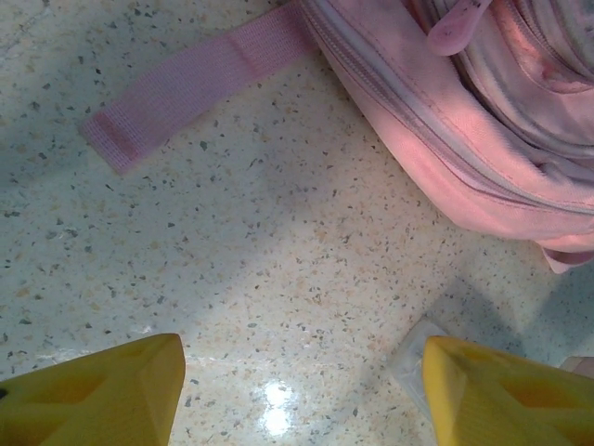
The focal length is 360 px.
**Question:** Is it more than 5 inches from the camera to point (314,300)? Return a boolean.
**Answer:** true

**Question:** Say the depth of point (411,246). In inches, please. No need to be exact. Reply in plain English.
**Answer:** Point (411,246) appears at a camera distance of 9 inches.

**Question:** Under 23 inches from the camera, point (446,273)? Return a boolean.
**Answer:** true

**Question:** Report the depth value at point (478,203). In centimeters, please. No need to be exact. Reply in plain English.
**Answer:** Point (478,203) sits 18 centimeters from the camera.

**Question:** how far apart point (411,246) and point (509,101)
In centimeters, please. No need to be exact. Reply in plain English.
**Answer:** The direct distance between point (411,246) and point (509,101) works out to 10 centimeters.

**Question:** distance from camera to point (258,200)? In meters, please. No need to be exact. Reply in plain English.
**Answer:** Point (258,200) is at a depth of 0.18 meters.

